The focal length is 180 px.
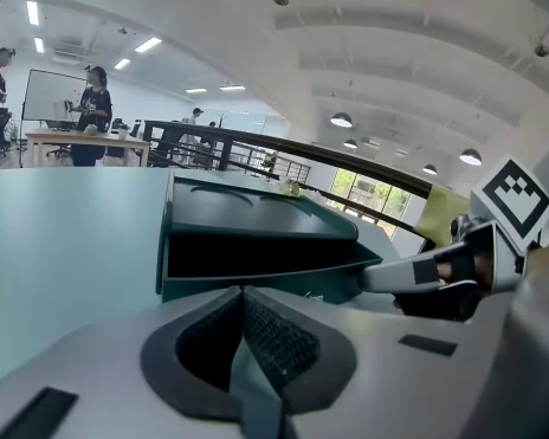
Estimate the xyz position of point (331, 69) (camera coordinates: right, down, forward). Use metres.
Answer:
(1.545, -3.534, 3.485)

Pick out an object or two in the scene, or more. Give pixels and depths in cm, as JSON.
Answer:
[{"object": "box", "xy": [250, 211], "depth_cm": 19.8}, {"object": "drawer", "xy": [267, 281], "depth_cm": 12.4}]

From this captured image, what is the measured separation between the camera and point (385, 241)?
0.544 m

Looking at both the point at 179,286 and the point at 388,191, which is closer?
the point at 179,286

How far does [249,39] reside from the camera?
7.224 feet

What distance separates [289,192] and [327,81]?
203.60 inches

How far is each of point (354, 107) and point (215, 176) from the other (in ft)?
18.722

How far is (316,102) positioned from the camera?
5.059 metres

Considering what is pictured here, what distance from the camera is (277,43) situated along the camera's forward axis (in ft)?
8.987

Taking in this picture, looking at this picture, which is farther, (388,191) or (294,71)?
(388,191)

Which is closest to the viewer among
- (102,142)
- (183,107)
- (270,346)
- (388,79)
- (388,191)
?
(270,346)

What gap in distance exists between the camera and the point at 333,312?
0.080 m

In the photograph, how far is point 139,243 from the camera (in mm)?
178

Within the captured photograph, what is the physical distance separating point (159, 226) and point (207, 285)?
17.8 cm

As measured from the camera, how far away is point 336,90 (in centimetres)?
420.0

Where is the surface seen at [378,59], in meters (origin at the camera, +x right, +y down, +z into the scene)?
(2.335, -3.193, 2.753)

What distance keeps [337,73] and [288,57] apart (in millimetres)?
1290

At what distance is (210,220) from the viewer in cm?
14.3
